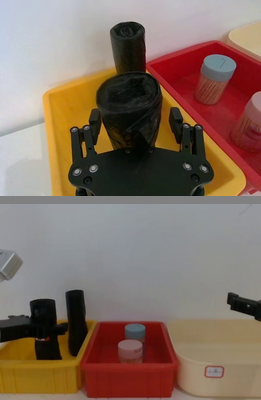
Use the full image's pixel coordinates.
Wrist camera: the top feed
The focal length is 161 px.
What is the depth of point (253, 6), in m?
0.359
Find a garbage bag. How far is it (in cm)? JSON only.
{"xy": [130, 110], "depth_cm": 10.9}
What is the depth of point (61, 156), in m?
0.201
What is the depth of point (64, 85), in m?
0.276
